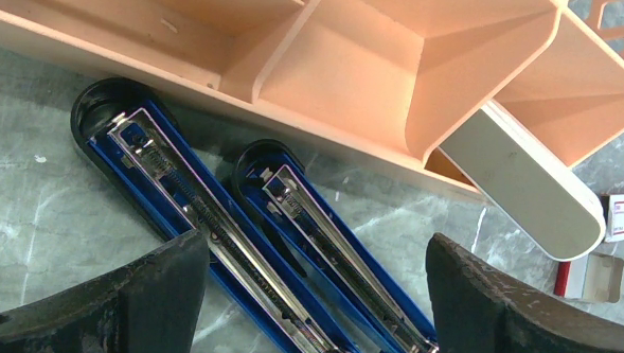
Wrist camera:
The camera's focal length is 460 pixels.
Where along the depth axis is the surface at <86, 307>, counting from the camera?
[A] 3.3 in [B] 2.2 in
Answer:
[A] 3.3 in
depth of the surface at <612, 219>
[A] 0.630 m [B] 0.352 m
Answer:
[B] 0.352 m
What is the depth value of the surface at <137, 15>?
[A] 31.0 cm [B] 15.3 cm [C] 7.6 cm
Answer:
[B] 15.3 cm
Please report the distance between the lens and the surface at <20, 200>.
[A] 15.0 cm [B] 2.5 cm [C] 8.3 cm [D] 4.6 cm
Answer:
[A] 15.0 cm
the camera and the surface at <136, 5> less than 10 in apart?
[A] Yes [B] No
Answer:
[A] Yes
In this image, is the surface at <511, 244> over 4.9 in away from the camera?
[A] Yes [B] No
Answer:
[A] Yes
